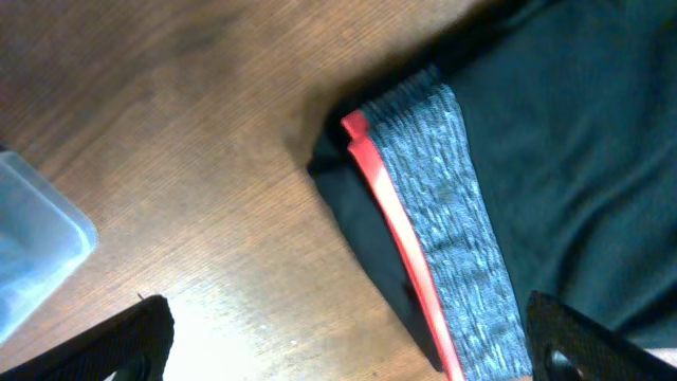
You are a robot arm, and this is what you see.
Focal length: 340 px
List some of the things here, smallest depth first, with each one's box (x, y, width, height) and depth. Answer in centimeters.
1. dark green cloth: [309, 0, 368, 368], 14.6 cm
2. clear plastic container: [0, 151, 96, 193], 18.9 cm

